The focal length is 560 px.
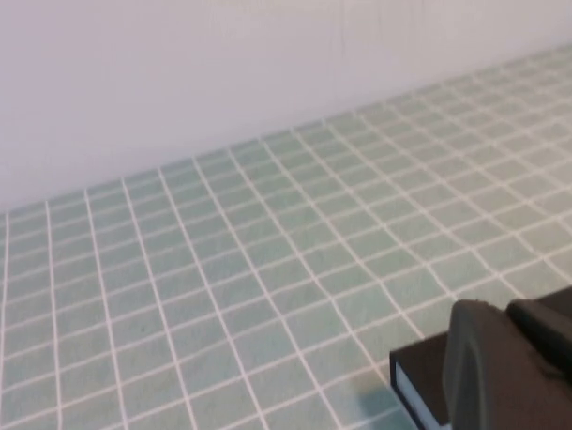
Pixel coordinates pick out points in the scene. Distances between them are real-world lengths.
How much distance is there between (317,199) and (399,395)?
289 millimetres

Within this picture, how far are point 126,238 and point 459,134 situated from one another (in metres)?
0.434

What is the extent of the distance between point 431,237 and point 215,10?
390mm

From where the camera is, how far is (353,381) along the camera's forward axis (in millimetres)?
438

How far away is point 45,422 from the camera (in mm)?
450

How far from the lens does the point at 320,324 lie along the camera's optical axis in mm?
494

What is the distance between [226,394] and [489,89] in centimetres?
60.5

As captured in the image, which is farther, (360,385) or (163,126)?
(163,126)

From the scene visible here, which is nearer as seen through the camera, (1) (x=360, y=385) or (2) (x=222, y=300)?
(1) (x=360, y=385)

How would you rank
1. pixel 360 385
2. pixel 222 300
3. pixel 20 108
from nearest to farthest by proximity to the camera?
pixel 360 385 < pixel 222 300 < pixel 20 108

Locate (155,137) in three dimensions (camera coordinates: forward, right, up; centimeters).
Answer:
(77.2, -17.8, 10.6)

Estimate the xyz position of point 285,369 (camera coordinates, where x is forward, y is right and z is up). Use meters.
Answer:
(0.458, 0.000, -0.125)

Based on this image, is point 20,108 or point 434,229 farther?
point 20,108

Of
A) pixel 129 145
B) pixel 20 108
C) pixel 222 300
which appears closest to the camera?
pixel 222 300

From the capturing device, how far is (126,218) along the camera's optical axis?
0.691 meters

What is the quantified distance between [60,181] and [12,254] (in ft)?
0.435

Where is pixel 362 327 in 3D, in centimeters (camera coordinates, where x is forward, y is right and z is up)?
(48.3, 6.5, -9.6)

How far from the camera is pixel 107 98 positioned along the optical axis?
0.721 m

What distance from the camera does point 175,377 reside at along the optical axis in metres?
0.468

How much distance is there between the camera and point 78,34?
66.9 centimetres

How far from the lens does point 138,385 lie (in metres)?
0.468

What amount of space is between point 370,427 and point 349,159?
1.286 ft

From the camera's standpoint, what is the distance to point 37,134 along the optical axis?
2.342ft
